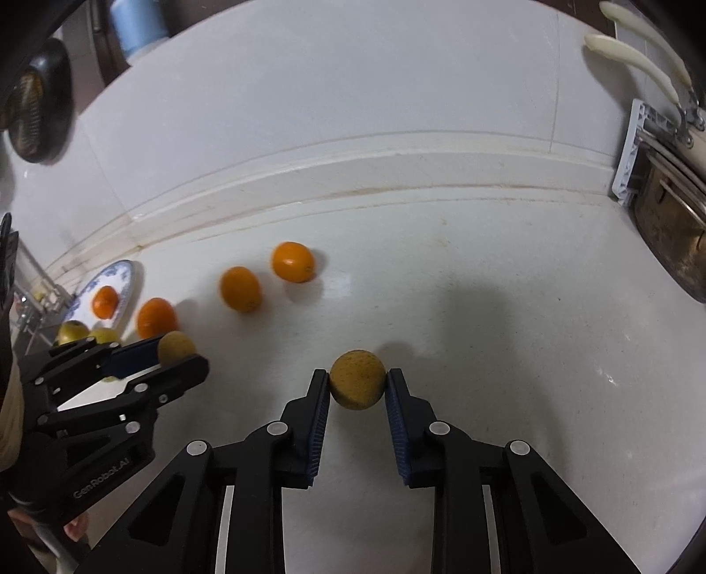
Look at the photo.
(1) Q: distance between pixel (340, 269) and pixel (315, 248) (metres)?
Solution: 0.038 m
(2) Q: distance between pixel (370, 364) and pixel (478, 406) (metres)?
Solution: 0.072 m
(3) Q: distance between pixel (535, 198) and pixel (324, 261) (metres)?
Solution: 0.245 m
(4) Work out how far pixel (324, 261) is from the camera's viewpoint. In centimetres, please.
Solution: 22.1 cm
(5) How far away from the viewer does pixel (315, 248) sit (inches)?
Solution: 9.2 in
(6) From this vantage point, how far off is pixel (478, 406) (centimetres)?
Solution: 13.3 cm
